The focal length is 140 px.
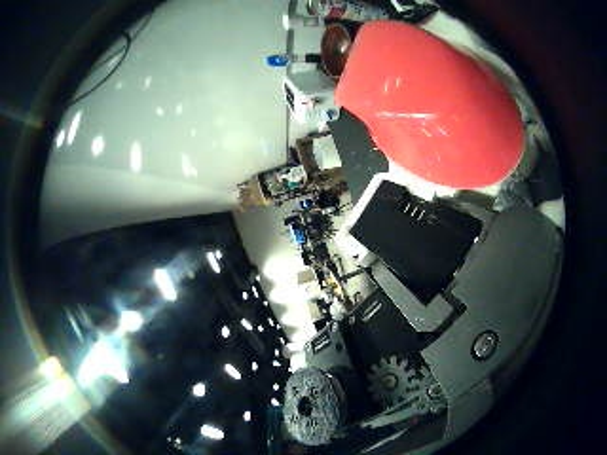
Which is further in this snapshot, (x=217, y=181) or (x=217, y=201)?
(x=217, y=201)

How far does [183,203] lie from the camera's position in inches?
97.31

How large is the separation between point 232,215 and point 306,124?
6.514 metres

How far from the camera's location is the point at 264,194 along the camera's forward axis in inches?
92.25

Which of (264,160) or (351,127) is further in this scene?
(264,160)

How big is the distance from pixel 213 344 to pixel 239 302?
2.040m

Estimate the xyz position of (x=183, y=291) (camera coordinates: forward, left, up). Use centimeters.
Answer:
(275.2, 301.3, -168.3)

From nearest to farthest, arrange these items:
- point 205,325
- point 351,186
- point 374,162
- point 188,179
point 374,162 < point 351,186 < point 188,179 < point 205,325

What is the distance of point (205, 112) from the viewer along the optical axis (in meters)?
0.589

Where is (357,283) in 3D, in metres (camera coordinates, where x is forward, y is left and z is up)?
(3.405, -1.434, -1.512)

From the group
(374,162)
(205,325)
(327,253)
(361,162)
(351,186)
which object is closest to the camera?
(374,162)

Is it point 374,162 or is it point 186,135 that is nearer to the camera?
point 374,162

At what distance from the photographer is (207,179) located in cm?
165.8

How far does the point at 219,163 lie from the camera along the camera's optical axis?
1.377 metres

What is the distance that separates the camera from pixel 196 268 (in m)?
3.523

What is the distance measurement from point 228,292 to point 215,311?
3.234 ft

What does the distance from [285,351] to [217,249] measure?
242.96 inches

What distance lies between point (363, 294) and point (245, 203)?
3.322 m

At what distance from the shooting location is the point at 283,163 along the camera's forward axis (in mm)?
2155

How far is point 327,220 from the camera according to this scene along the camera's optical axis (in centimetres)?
455.2

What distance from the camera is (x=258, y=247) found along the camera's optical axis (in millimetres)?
6509

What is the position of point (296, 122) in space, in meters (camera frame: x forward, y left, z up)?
(1.057, 0.042, 0.872)

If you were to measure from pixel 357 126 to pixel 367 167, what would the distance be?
16.2cm
